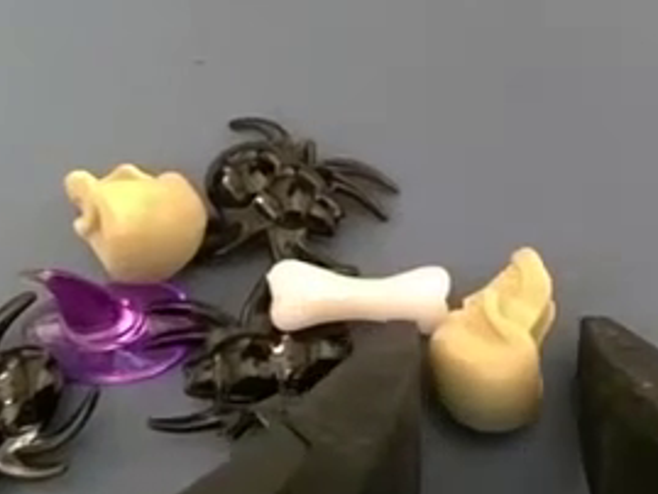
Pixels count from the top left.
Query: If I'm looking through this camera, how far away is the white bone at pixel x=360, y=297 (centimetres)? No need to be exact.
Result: about 11 centimetres
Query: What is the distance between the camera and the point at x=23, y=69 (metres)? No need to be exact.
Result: about 0.14 metres
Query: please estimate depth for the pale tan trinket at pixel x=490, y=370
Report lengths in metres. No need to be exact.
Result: about 0.10 metres
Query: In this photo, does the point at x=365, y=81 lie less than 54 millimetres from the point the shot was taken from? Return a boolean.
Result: false
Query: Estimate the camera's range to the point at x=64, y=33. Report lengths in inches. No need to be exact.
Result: about 6 inches
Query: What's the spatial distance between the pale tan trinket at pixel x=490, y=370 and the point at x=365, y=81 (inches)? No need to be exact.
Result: about 2 inches
